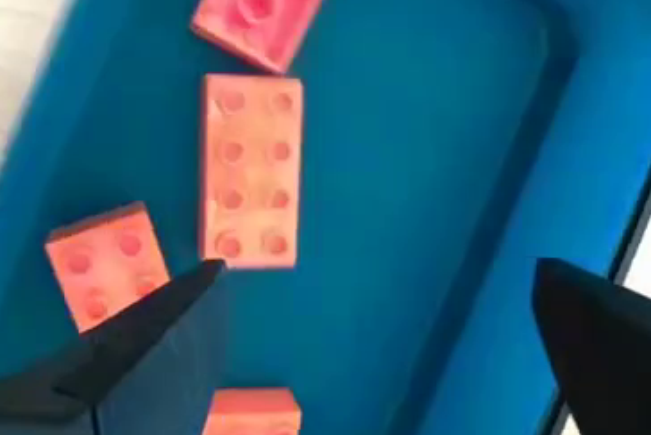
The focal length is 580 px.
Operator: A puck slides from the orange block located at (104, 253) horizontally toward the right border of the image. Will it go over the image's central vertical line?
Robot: yes
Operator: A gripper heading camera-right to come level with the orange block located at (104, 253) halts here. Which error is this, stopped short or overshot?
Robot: overshot
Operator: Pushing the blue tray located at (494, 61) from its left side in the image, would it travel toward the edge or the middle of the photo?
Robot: the edge
